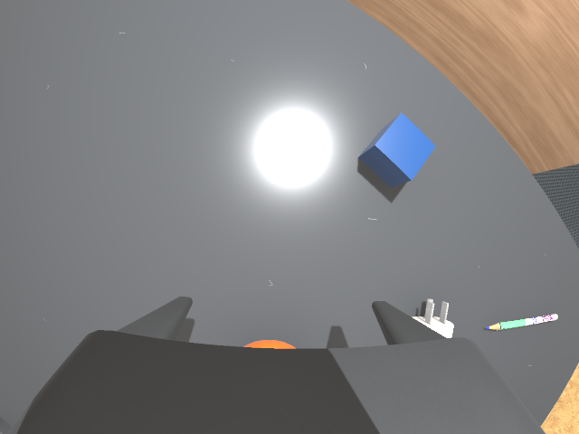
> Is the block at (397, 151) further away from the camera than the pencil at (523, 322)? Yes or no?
no
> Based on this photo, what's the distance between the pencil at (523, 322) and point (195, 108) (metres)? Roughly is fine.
0.34 m
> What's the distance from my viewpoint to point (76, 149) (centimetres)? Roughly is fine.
18 cm
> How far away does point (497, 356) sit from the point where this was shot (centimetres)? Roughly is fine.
21 cm
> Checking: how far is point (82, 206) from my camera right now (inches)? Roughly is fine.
7 in
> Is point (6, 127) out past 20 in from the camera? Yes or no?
no
